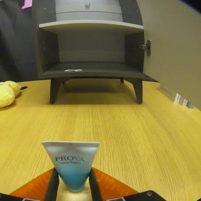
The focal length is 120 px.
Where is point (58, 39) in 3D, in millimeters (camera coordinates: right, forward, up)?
(-180, 508, 354)

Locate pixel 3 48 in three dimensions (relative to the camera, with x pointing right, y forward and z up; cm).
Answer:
(-75.4, 70.8, 55.2)

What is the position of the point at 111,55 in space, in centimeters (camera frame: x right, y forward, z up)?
(6.2, 58.1, 25.8)

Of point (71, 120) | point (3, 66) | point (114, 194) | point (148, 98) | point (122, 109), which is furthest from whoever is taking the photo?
point (3, 66)

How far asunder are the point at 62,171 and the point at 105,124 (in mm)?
209

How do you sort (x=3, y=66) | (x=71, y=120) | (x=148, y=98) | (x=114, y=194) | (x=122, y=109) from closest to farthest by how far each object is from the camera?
(x=114, y=194)
(x=71, y=120)
(x=122, y=109)
(x=148, y=98)
(x=3, y=66)

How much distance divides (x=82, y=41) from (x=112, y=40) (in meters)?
0.146

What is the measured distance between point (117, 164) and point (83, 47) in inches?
22.24

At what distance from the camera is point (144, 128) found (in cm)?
29.4

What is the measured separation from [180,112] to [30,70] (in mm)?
1041

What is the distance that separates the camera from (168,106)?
0.437m

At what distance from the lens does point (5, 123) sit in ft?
0.893

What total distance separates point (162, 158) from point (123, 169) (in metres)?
0.094

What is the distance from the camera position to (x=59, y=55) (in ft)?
1.804

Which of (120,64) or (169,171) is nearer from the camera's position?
(169,171)

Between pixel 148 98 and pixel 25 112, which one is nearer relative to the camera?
pixel 25 112

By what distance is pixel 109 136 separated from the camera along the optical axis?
0.262 metres

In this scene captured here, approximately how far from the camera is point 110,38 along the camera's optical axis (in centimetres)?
53.6

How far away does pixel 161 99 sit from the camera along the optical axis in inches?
19.56

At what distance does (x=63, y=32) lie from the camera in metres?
0.468

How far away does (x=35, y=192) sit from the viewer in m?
0.062

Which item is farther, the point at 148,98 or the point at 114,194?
the point at 148,98

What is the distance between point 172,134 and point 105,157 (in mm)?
199
